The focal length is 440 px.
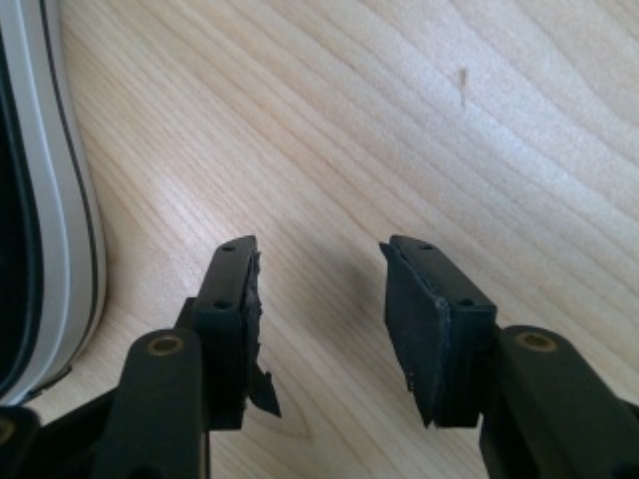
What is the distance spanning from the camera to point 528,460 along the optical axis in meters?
0.062

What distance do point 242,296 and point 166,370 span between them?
0.060 feet

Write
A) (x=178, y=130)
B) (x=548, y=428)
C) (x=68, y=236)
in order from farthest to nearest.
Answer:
(x=178, y=130) → (x=68, y=236) → (x=548, y=428)

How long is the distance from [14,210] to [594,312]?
0.480 ft

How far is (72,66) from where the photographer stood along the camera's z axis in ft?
0.390

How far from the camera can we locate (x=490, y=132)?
0.120 metres

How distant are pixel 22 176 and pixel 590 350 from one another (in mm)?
150

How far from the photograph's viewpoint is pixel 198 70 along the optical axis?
0.390 ft

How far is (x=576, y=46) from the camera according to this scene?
4.65 inches

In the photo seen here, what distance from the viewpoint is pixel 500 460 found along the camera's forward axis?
6.8cm

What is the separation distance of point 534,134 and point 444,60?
0.102 ft

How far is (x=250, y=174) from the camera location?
12.1 centimetres

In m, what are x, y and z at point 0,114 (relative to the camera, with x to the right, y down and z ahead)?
(-0.068, -0.027, 0.088)

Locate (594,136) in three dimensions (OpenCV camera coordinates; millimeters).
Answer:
(72, -27, 120)

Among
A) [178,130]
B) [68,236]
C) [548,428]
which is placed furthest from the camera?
[178,130]

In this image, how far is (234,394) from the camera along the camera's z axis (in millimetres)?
73

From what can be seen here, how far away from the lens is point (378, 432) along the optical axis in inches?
4.97

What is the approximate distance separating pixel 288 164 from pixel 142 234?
0.047m

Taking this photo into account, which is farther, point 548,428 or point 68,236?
point 68,236

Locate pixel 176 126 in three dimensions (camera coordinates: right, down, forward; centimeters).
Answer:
(-4.0, -3.2, 12.0)

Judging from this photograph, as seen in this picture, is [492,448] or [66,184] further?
[66,184]

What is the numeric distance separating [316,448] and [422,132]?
0.310 ft

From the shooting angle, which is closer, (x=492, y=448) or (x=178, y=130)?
(x=492, y=448)
